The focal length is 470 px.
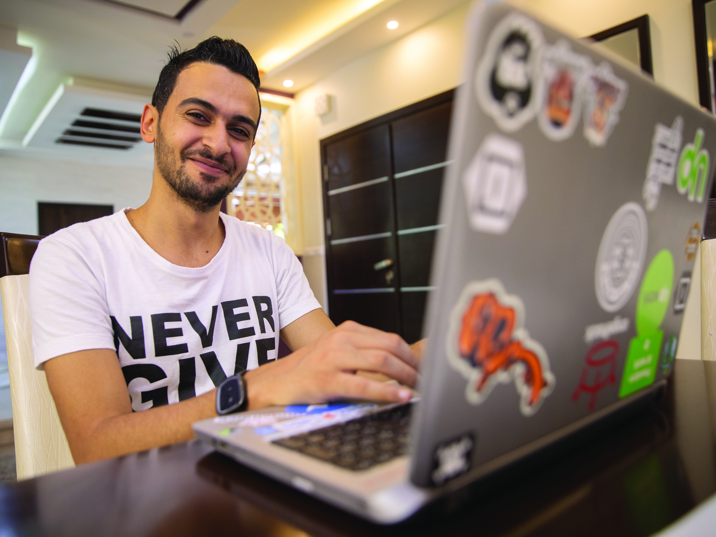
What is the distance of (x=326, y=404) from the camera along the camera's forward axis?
0.56 metres

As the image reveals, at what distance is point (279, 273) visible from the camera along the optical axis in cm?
126

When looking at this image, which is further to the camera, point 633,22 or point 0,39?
point 0,39

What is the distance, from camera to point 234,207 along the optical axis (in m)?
4.80

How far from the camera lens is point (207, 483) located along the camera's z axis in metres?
0.40

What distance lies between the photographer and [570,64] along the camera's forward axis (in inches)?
11.2

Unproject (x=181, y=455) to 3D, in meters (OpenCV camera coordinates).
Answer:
(-0.18, 0.19, 0.47)

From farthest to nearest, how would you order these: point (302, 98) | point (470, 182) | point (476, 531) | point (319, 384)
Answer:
point (302, 98)
point (319, 384)
point (476, 531)
point (470, 182)

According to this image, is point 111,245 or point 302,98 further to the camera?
point 302,98

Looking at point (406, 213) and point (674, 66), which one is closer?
point (674, 66)

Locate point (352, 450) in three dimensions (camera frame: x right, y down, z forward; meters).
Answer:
(0.00, 0.14, 0.36)

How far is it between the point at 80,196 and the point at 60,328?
8999 millimetres

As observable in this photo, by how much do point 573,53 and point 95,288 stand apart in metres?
0.90

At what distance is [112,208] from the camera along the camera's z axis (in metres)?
8.73

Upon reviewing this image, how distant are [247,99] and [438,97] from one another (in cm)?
298

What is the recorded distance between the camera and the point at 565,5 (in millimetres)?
3110

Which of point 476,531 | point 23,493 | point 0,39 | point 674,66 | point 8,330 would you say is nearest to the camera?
point 476,531

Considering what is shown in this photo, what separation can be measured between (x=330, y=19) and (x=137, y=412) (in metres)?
4.33

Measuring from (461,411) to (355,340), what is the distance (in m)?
0.30

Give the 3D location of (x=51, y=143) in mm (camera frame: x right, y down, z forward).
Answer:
(-4669, -1904, 7102)

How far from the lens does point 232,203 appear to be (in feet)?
15.7

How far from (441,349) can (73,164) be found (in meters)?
9.75

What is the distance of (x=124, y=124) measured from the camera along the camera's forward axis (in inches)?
243
